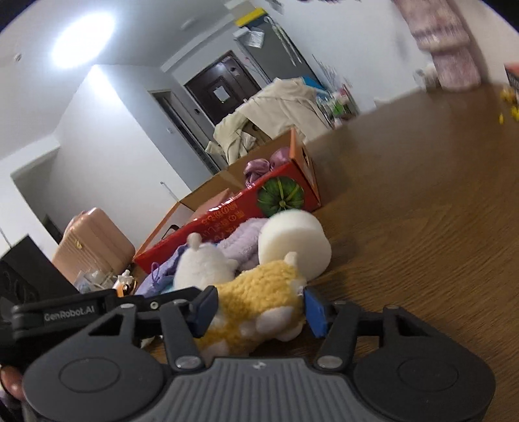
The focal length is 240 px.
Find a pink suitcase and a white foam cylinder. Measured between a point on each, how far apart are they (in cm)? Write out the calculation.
Pink suitcase: at (94, 247), depth ≈ 59.3 cm
White foam cylinder: at (294, 243), depth ≈ 18.4 cm
Gap in the image plane ≈ 52.2 cm
Depth gap = 59.3 − 18.4 = 40.9 cm
Straight-line distance = √(gap in the image plane² + depth gap²) = √(52.2² + 40.9²) = 66.3 cm
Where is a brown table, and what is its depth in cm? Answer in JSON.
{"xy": [422, 227], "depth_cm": 16.7}
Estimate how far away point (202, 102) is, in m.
4.153
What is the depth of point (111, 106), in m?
2.220
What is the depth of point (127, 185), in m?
2.816
